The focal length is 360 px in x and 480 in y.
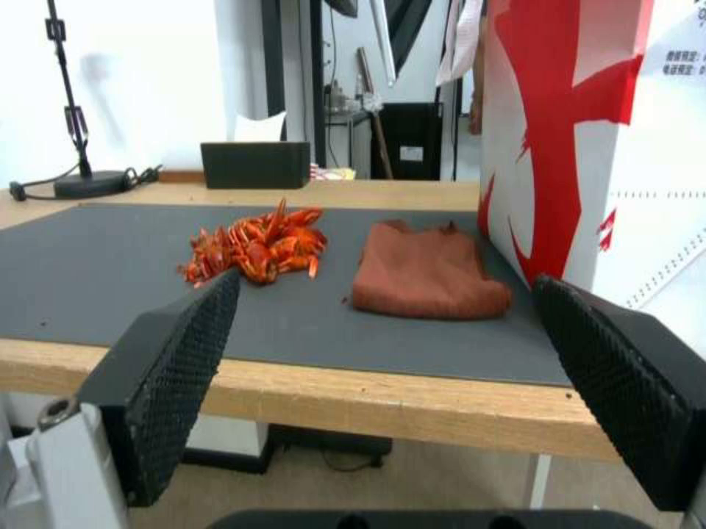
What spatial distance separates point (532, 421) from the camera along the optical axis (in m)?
0.236

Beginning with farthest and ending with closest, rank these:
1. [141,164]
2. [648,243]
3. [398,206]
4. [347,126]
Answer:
[347,126] → [141,164] → [398,206] → [648,243]

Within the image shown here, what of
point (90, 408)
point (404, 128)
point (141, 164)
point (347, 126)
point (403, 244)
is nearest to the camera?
point (90, 408)

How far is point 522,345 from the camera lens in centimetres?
29.9

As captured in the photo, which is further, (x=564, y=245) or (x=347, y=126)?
(x=347, y=126)

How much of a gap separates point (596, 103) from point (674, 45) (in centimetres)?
4.3

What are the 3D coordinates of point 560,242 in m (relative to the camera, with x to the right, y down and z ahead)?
(0.172, -0.015, 0.294)

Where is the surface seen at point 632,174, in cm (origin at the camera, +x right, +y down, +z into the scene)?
(19.1, -4.7, 24.2)

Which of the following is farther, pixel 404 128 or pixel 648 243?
pixel 404 128

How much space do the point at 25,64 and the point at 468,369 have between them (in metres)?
1.269

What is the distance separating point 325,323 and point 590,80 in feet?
0.832

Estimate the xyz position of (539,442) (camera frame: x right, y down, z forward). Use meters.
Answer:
(0.126, 0.089, 0.239)

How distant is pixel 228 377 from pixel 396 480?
1.055 m

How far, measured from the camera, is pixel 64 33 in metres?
0.824

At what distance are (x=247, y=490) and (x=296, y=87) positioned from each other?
40.21 inches

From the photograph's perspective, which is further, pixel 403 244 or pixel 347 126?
pixel 347 126

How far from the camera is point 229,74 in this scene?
0.948m

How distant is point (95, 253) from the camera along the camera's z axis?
0.499 m

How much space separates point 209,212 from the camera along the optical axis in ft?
2.199

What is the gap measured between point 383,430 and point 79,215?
0.701 meters

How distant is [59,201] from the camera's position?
0.772 m

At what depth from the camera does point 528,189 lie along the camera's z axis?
336mm

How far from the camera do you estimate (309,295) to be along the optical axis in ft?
1.258
